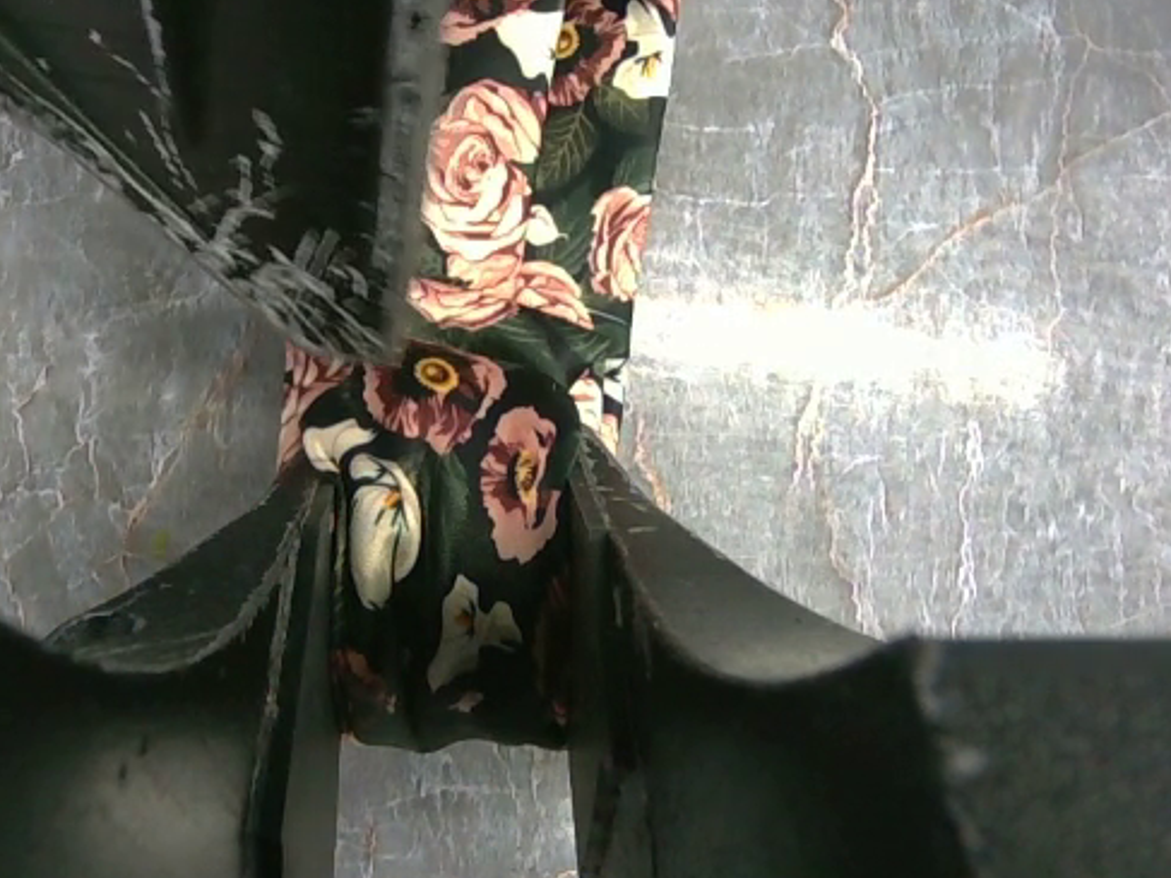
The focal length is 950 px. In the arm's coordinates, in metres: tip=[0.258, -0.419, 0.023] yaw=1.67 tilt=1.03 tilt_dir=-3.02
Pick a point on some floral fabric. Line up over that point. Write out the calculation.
Floral fabric: at (460, 580)
Where the gripper would land: (462, 448)
Offset right in the image ~ 0.001 m
Offset up in the image ~ -0.018 m
Image right, in the arm's axes = (cos(yaw), sin(yaw)) = (cos(1.67), sin(1.67)) = (-0.099, 0.995)
Image up, in the arm's axes = (-sin(yaw), cos(yaw)) = (-0.995, -0.099)
Move = offset right * image right + offset up * image up = 0.001 * (-0.099, 0.995) + (-0.018) * (-0.995, -0.099) = (0.018, 0.003) m
Goal = tip + move = (0.258, -0.419) + (0.018, 0.003) = (0.276, -0.416) m
Distance to move = sqrt(0.018**2 + 0.003**2) = 0.018 m
Lined up already (within 0.02 m)? 0.018 < 0.02, so yes
